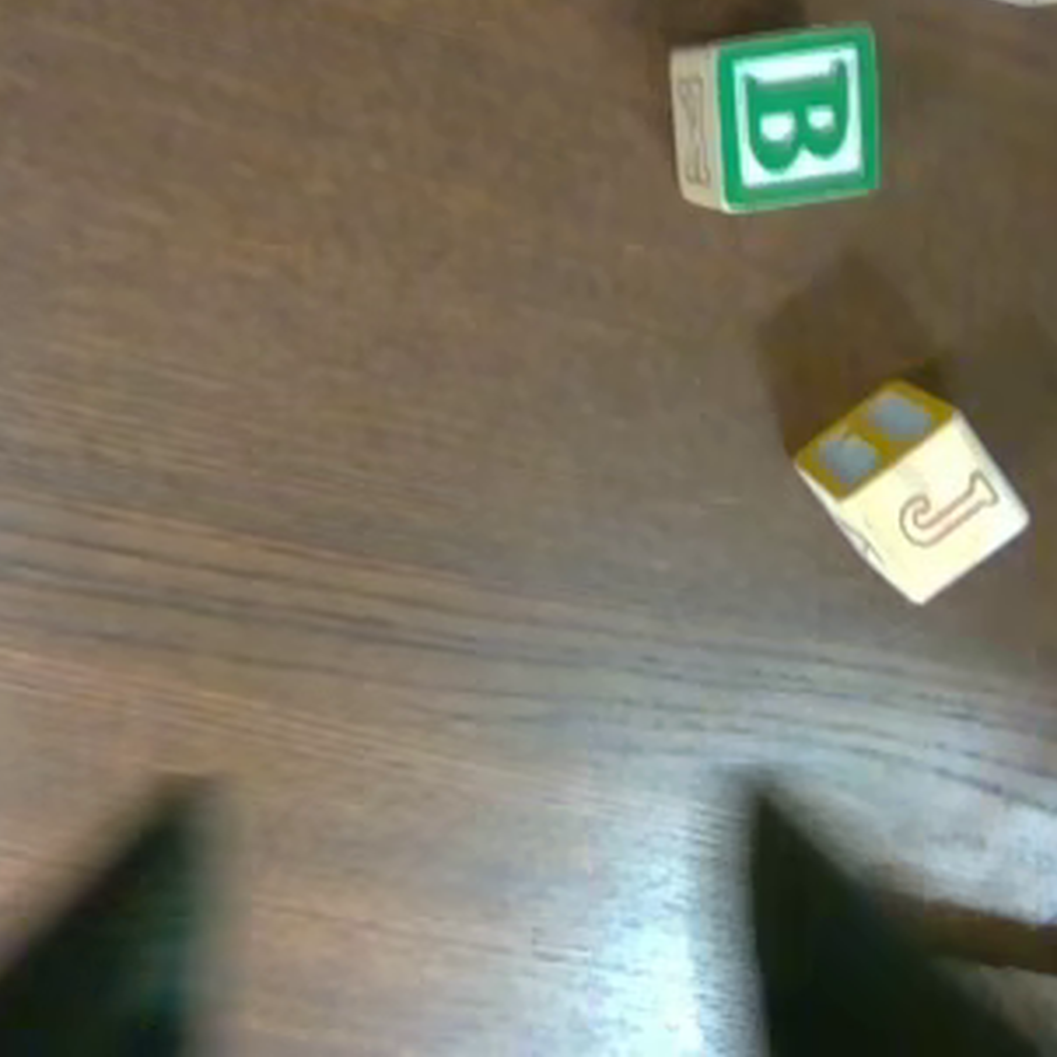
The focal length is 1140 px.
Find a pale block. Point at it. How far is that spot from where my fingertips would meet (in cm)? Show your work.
Where the fingertips would meet: at (467, 832), depth ≈ 9.5 cm
Pale block: at (901, 474), depth ≈ 22.8 cm
Ahead = object depth - fingertip depth = 22.8 - 9.5 = 13.3 cm
Right of the fingertips ≈ 8.6 cm
Down from the fingertips ≈ -2.5 cm
Straight-line distance = √(ahead² + right² + down²) = √(13.3² + 8.6² + (-2.5)²) = 16.0 cm
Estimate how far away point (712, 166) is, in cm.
21.5
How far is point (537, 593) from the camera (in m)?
0.261
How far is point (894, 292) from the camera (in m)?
0.249
